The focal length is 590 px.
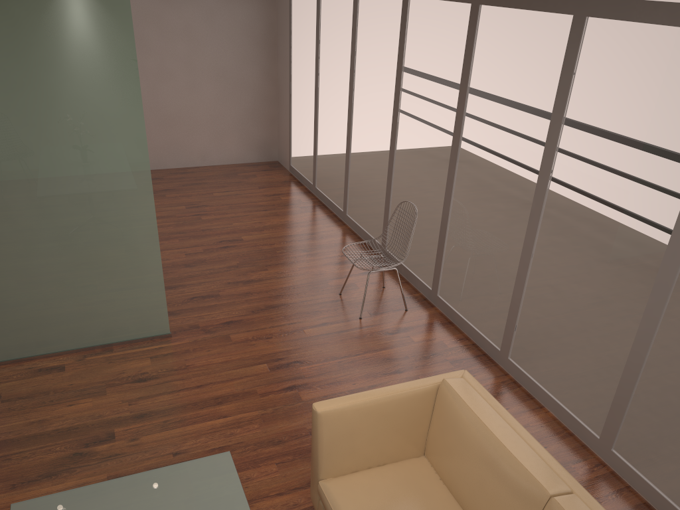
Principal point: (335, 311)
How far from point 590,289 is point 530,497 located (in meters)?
1.63

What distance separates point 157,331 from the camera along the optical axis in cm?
458

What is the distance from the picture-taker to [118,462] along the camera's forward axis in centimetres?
345

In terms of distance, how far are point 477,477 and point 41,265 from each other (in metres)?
3.17

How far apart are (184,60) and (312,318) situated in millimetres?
4792

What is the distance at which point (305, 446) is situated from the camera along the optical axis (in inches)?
143

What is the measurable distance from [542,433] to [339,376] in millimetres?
1431

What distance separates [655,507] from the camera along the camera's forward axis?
3.31 m

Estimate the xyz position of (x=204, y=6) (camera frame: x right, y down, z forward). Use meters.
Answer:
(-1.69, -3.96, 7.59)

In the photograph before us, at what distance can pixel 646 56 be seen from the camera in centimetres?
291

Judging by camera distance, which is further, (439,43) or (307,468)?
(439,43)

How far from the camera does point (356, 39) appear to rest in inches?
230

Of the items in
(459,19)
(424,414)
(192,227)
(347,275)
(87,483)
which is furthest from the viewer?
(192,227)

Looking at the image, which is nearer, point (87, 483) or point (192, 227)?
point (87, 483)

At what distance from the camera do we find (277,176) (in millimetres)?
8283

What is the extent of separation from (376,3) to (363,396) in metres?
4.10

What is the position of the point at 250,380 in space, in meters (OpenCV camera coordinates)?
(-0.61, 0.49, 4.19)

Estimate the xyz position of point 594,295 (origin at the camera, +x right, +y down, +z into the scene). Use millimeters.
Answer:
(1533, -96, 3479)

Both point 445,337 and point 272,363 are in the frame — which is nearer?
point 272,363

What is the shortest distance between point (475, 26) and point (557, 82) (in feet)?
3.07

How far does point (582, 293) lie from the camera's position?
356cm

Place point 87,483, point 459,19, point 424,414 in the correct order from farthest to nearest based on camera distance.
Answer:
point 459,19 > point 87,483 > point 424,414

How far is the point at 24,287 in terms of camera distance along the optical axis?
403cm
